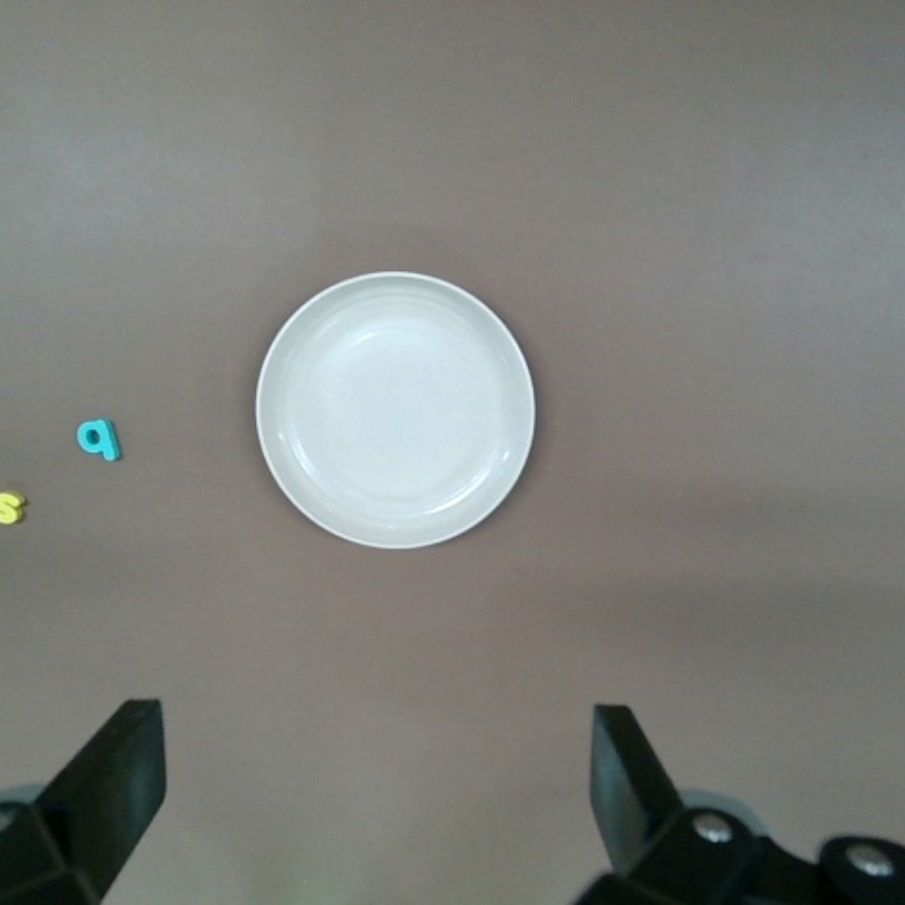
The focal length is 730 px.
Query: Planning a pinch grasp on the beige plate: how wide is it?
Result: Somewhere near 20.2 centimetres.
